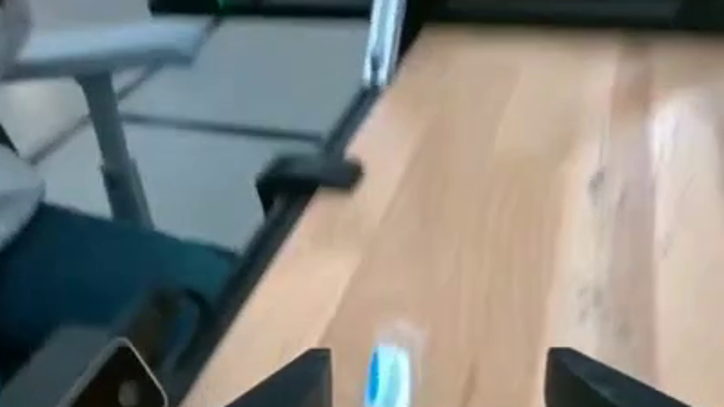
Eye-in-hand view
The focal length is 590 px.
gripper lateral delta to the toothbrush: 8 mm to the left
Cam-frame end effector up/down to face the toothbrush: Down
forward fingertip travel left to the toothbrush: 109 mm
